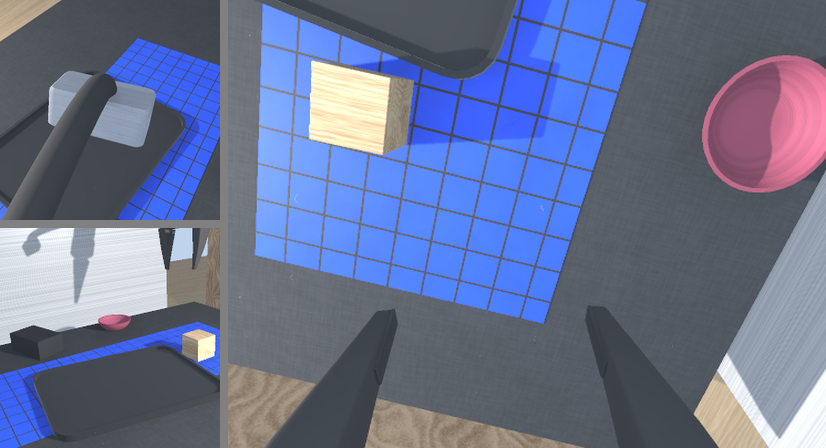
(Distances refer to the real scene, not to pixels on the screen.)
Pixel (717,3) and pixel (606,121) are 9.9 cm apart.
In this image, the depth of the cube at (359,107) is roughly 21.7 cm.
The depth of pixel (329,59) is 25.1 cm.
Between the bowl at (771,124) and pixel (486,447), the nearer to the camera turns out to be the bowl at (771,124).
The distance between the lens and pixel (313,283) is 31.1 cm.
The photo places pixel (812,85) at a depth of 24.1 cm.
